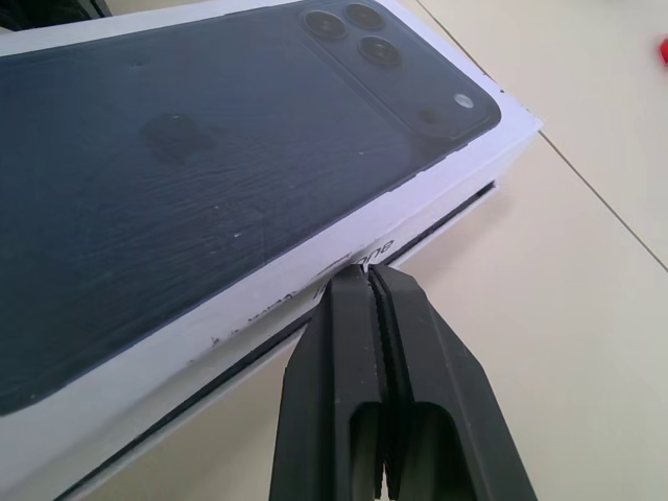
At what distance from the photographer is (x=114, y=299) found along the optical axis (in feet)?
0.252

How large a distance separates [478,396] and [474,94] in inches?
4.15

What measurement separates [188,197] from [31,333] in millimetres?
39

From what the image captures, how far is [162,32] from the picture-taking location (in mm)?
115

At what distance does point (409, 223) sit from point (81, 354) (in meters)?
0.076

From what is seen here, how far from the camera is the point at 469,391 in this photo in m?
0.062

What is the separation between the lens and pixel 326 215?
0.095m

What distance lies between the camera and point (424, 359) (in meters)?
0.064

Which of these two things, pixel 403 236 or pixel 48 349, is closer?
pixel 48 349

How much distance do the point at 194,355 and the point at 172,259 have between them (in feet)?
0.067

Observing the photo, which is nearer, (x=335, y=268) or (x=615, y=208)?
(x=335, y=268)

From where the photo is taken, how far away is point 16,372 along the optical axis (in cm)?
6.8

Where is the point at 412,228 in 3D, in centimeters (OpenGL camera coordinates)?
(2.2, 0.6, -11.1)

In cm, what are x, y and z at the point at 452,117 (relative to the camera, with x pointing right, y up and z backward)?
(3.8, 4.0, -12.5)

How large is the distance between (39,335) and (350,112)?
0.091m

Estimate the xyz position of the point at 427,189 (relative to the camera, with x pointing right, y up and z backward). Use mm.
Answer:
(25, 16, -106)

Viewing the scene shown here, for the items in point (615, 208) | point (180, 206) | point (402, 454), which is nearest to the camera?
point (402, 454)

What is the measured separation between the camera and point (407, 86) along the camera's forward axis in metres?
0.130

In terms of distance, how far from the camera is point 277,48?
0.402 feet

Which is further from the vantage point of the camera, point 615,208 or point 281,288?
point 615,208

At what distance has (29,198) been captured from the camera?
82mm

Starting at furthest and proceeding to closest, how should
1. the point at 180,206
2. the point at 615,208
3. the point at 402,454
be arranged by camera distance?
the point at 615,208 → the point at 180,206 → the point at 402,454
